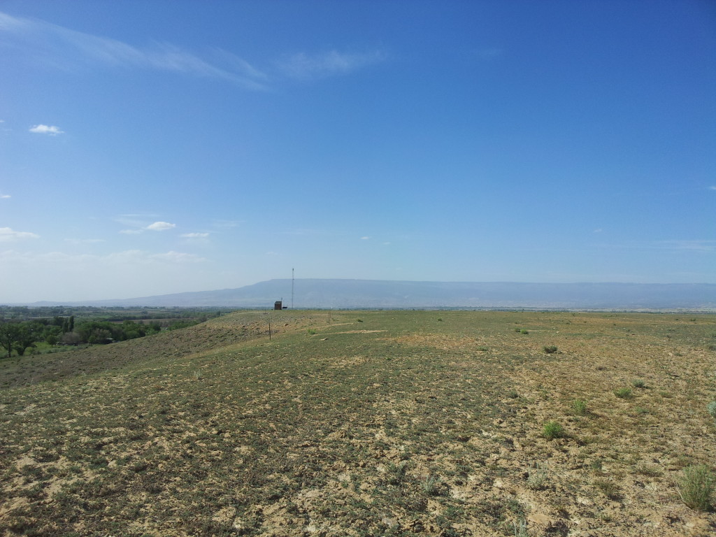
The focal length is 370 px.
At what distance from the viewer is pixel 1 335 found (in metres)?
68.1

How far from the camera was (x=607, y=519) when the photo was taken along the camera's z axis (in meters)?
6.55

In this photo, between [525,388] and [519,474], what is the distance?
778 cm

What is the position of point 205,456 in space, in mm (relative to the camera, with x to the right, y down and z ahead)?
(-3825, 4722, 9320)

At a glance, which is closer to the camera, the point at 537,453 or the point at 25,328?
the point at 537,453

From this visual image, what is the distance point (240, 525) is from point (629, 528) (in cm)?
671

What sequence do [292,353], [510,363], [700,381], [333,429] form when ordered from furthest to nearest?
[292,353] → [510,363] → [700,381] → [333,429]

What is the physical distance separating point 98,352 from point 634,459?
48.4 meters

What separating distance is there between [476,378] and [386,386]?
4414 mm

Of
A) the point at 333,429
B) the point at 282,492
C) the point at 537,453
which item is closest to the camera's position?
the point at 282,492

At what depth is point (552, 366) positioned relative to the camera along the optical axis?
1919 centimetres

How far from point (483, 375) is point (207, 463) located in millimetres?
13129

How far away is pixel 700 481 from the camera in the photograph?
6918mm

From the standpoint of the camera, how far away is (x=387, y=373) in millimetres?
18562

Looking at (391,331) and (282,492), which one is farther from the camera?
(391,331)

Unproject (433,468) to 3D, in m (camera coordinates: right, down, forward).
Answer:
(1.77, 4.70, 8.73)

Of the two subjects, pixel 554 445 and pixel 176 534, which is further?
pixel 554 445

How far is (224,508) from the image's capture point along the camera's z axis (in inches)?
281

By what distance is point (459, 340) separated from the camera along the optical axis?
96.5ft

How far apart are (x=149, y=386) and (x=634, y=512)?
17.6m

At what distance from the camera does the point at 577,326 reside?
42969mm

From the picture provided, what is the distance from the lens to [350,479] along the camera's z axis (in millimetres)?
8312

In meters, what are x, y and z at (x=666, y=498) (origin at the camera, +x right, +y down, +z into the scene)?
(5.87, 4.37, 7.05)
